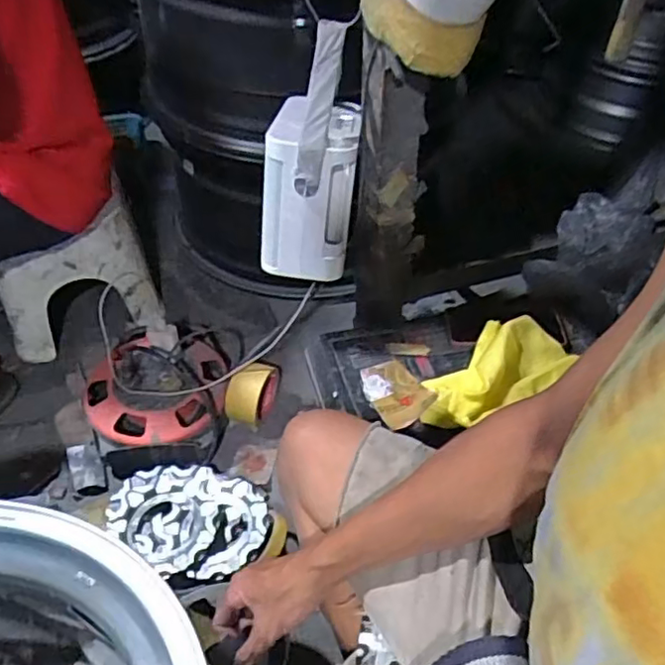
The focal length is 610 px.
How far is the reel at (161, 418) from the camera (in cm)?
90.7
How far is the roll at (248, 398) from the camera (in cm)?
95.2
